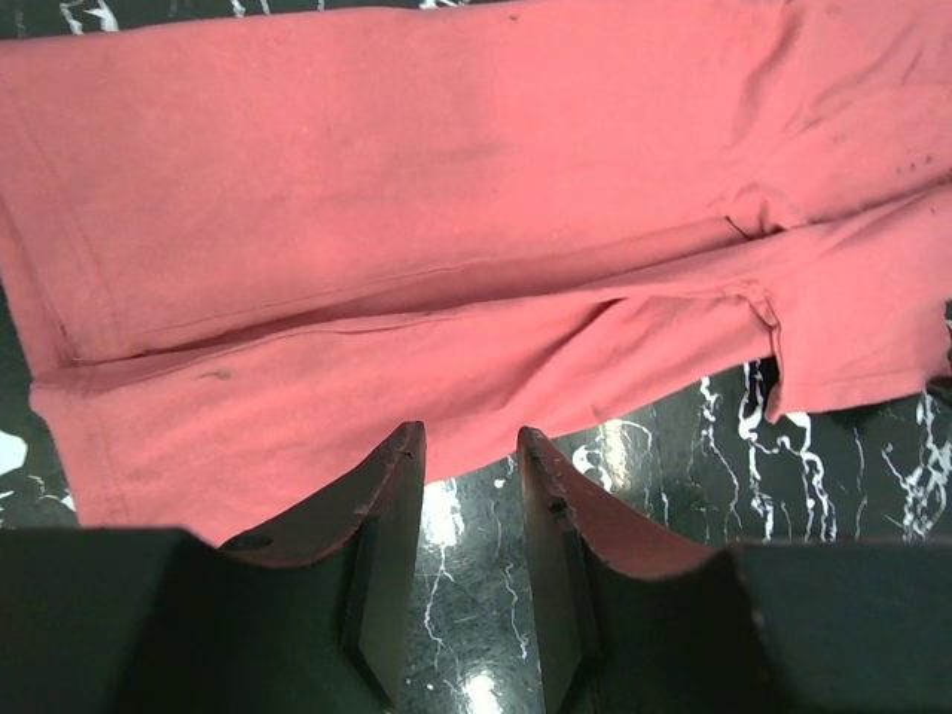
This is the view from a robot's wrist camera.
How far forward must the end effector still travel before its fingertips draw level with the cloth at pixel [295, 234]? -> 15.4 centimetres
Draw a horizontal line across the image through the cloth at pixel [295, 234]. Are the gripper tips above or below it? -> Below
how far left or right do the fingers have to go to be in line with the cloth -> Left: 9.1 centimetres
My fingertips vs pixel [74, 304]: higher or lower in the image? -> Lower
